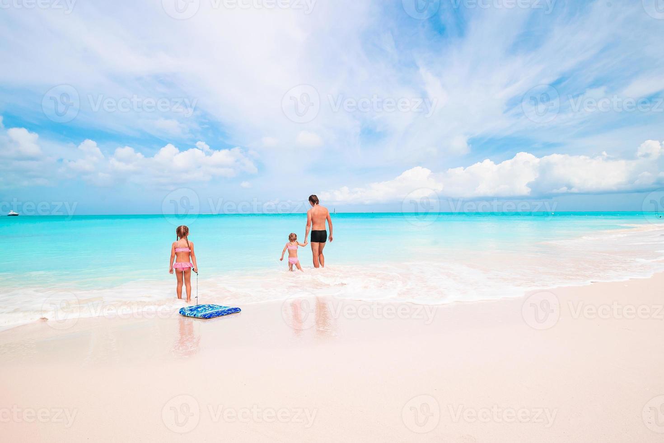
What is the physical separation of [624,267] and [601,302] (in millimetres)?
5173

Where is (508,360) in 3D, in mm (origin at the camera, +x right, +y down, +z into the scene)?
(1975, 1556, 3633)

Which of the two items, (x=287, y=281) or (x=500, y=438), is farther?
(x=287, y=281)

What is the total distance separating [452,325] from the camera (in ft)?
15.8

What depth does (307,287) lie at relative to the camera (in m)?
7.67

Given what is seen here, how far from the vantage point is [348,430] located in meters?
2.55

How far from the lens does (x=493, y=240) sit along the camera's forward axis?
774 inches

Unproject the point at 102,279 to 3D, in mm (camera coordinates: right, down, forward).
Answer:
(-6359, 1598, 9023)

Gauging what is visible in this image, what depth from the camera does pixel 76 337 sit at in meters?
4.63

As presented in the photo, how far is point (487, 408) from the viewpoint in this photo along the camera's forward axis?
2.77 meters

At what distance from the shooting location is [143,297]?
7008 millimetres

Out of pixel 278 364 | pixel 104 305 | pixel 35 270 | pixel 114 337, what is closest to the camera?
pixel 278 364

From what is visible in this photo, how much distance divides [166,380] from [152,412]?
51 centimetres

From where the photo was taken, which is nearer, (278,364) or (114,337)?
(278,364)

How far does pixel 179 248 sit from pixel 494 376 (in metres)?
6.12

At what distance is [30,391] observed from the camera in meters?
3.19

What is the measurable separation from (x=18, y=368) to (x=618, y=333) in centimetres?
743

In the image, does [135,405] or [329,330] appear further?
[329,330]

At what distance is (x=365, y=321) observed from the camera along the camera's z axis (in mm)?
5043

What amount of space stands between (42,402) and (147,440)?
1.35 m

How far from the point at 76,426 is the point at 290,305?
370cm

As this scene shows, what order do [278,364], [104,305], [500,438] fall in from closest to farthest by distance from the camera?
[500,438]
[278,364]
[104,305]

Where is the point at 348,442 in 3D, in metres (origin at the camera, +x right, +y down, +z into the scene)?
(0.13, 1.65, 2.43)
